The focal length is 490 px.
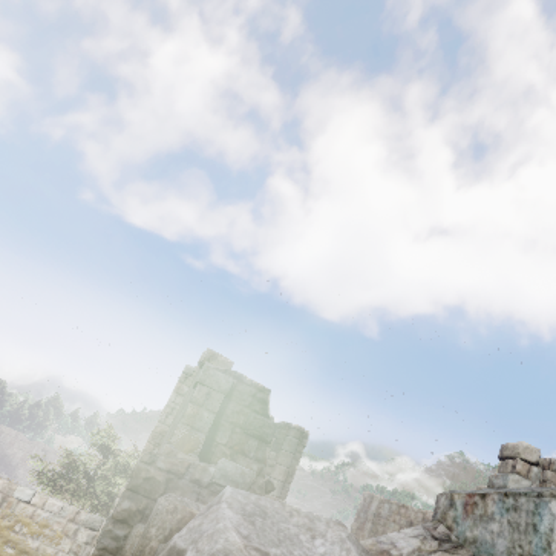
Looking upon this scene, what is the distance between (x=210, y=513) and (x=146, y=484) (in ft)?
14.4

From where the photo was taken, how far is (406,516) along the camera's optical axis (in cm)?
2753

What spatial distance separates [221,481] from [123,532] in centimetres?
118

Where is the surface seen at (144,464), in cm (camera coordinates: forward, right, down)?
(561, -154, 223)

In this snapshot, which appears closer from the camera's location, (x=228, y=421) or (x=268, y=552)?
(x=268, y=552)

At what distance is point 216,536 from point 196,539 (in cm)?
9

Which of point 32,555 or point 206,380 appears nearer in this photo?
point 206,380

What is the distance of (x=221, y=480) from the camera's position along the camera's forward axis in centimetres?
574

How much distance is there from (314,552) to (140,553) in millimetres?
1419

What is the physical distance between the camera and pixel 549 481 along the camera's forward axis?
461 inches

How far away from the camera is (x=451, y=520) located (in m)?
2.27

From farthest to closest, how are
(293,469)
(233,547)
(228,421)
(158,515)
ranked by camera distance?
1. (293,469)
2. (228,421)
3. (158,515)
4. (233,547)

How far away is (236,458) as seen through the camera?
10308 millimetres

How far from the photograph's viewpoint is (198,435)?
9.91 meters

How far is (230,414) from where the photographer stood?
419 inches

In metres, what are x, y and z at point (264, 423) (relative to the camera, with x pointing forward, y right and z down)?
(10.69, -0.28, 3.34)

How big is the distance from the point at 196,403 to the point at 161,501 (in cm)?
775

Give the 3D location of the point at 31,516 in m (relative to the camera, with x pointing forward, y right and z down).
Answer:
(17.14, -8.68, 8.63)

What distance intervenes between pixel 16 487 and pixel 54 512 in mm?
1600

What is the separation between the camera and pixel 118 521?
5.32 metres

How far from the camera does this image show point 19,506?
677 inches

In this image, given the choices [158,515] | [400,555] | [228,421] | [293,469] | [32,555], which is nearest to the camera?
[400,555]
